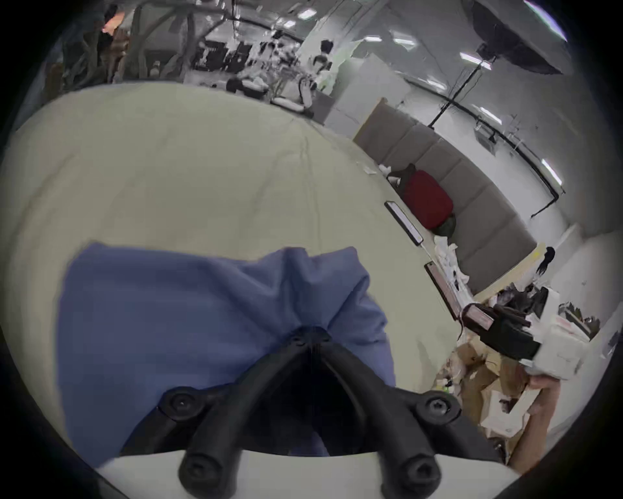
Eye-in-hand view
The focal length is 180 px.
Of the two, the spot at pixel x=388, y=97 and the spot at pixel x=467, y=171, which one is farther back?
Answer: The spot at pixel x=388, y=97.
Please compare the spot at pixel x=207, y=233 and the spot at pixel x=301, y=218 and say which is nearer to the camera.
Answer: The spot at pixel x=207, y=233.
quick q: the spot at pixel x=243, y=113 under 30 cm from the cam? Reply YES or NO.
Answer: NO.
Give the depth of the spot at pixel x=307, y=94 relative to the camera. Report lengths in cm.
Answer: 215.6 cm.
Is the spot at pixel x=246, y=270 less than 5 cm away from where the picture was taken? Reply YES or NO.
Answer: NO.
